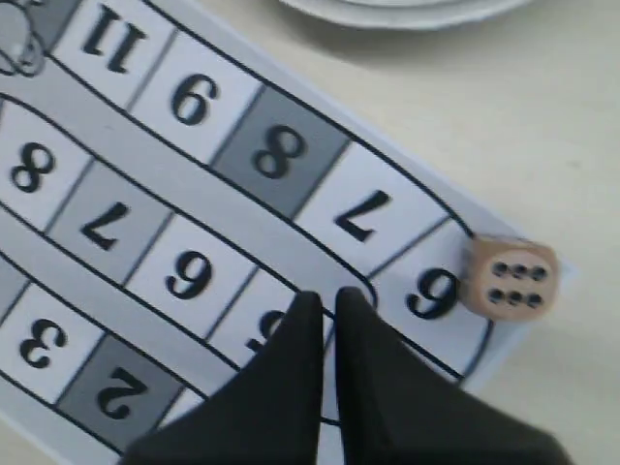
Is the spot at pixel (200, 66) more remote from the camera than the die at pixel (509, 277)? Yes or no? Yes.
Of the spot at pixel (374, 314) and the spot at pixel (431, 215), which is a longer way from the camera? spot at pixel (431, 215)
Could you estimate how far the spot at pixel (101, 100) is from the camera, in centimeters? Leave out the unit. 21.8
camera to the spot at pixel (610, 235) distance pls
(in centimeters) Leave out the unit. 19.4
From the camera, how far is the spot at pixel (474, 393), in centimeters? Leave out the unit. 20.6
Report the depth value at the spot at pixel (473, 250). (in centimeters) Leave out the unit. 18.0
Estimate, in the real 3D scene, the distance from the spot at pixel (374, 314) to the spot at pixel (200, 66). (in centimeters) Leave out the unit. 15.3
